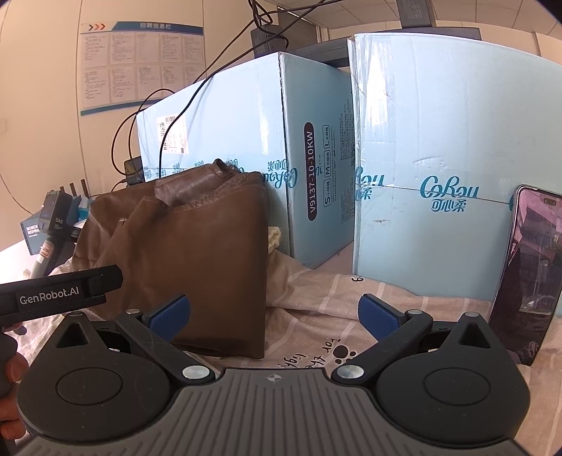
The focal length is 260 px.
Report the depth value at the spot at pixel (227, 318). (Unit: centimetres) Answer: It's 20.7 centimetres away.
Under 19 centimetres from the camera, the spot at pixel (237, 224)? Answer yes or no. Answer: no
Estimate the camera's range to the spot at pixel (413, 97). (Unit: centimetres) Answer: 16.8 centimetres.
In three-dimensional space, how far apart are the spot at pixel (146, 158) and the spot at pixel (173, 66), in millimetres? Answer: Just about 1812 millimetres.
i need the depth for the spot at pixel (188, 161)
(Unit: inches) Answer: I'd estimate 16.5 inches.
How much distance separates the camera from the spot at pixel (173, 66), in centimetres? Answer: It's about 176.9 centimetres away.
